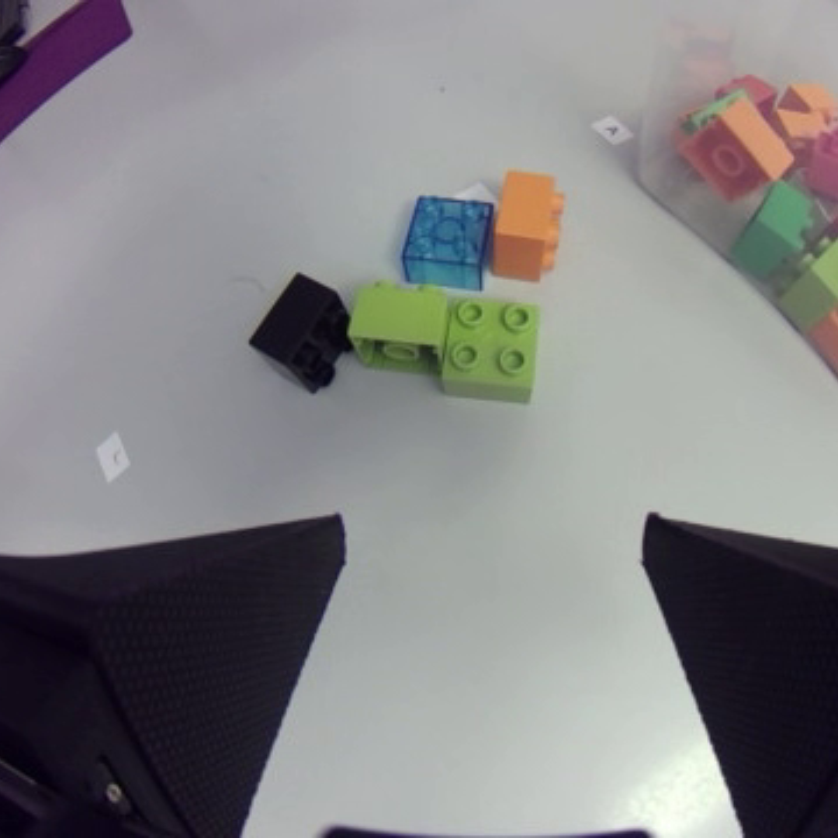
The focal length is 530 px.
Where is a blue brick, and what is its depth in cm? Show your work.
Position in the image: (445, 240)
Edge pixels: (404, 238), (490, 246)
Span in the image = √((490 - 404)² + (246 - 238)²) = 86 px
Physical span ≈ 3.4 cm
Distance from the camera = focal length × physical span / span in the image = 530 × 3.4 / 86 = 21.0 cm
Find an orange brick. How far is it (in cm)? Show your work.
Position in the image: (527, 226)
Edge pixels: (495, 222), (560, 229)
Span in the image = √((560 - 495)² + (229 - 222)²) = 65 px
Physical span ≈ 2.4 cm
Distance from the camera = focal length × physical span / span in the image = 530 × 2.4 / 65 = 19.6 cm
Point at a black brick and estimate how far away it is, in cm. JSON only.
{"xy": [299, 331], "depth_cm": 17.1}
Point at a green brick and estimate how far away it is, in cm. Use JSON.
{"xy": [459, 343], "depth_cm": 18.1}
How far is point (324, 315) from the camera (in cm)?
17.6
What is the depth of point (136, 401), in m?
0.193
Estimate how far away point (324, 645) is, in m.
0.166
